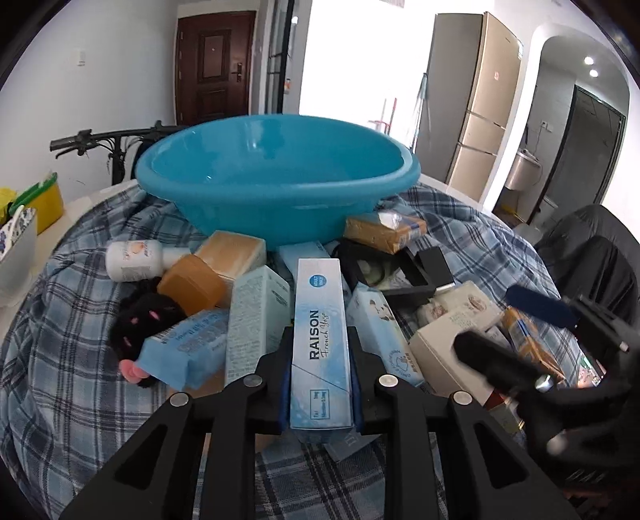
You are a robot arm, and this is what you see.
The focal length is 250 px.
### From this vantage point, how far off is pixel (306, 402)? [m]
around 0.078 meters

### Could you tell me how far apart the black plush at pixel (140, 320) and pixel (519, 174) really are? [m]
around 2.903 meters

### How far off is pixel (299, 107) from whoever took this picture? [m]
around 1.286 meters

### From the camera, how far is the white bottle? [m]
around 0.177 meters

